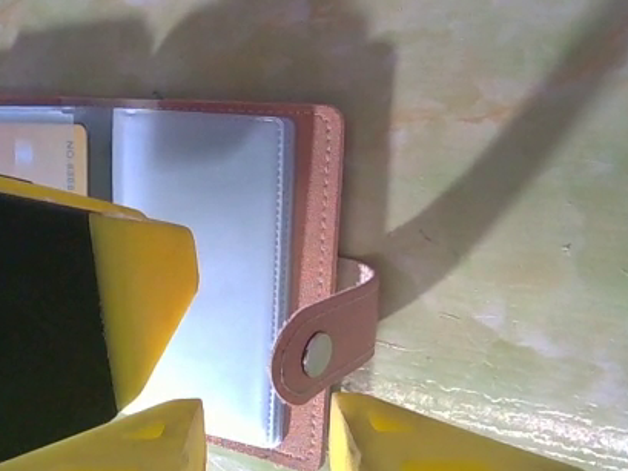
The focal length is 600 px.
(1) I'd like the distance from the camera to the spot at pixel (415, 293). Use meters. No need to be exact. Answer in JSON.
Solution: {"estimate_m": 0.16}
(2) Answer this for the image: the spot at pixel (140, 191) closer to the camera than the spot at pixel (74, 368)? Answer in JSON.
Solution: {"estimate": false}
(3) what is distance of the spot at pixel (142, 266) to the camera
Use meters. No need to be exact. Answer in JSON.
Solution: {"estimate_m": 0.11}
